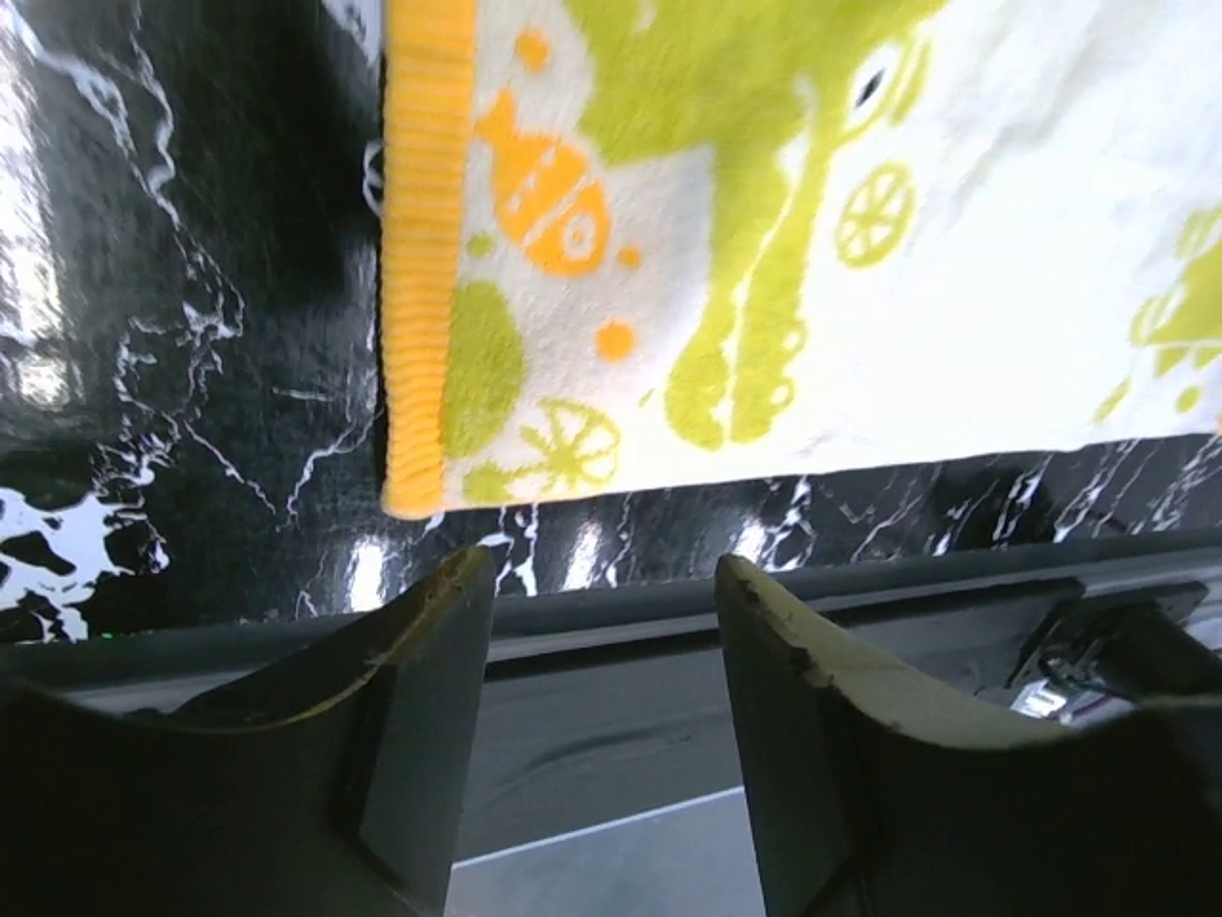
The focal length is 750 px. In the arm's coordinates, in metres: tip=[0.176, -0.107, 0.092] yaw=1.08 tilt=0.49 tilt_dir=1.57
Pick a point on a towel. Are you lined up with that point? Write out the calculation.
Towel: at (707, 239)
Going straight down, the gripper lands at: (481, 370)
Gap right in the image ≈ 0.072 m
Gap up in the image ≈ 0.026 m
Image right, in the arm's axes = (cos(yaw), sin(yaw)) = (cos(1.08), sin(1.08)) = (0.471, 0.882)
Image up, in the arm's axes = (-sin(yaw), cos(yaw)) = (-0.882, 0.471)
Move = gap right · image right + gap up · image up = 0.072 · (0.471, 0.882) + 0.026 · (-0.882, 0.471) = (0.011, 0.076) m
New position = tip + move = (0.176, -0.107) + (0.011, 0.076) = (0.187, -0.031) m
Length of the move = √(0.011² + 0.076²) = 0.077 m
Lined up (within 0.02 m)? 0.077 ≥ 0.02, so no
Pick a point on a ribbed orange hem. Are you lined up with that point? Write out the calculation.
Ribbed orange hem: at (430, 33)
Going straight down, the gripper lands at: (481, 370)
Gap right in the image ≈ -0.003 m
Gap up in the image ≈ 0.084 m
Image right, in the arm's axes = (cos(yaw), sin(yaw)) = (cos(1.08), sin(1.08)) = (0.471, 0.882)
Image up, in the arm's axes = (-sin(yaw), cos(yaw)) = (-0.882, 0.471)
Move = gap right · image right + gap up · image up = -0.003 · (0.471, 0.882) + 0.084 · (-0.882, 0.471) = (-0.076, 0.037) m
New position = tip + move = (0.176, -0.107) + (-0.076, 0.037) = (0.100, -0.070) m
Length of the move = √((-0.076)² + 0.037²) = 0.085 m
Lined up (within 0.02 m)? 0.085 ≥ 0.02, so no
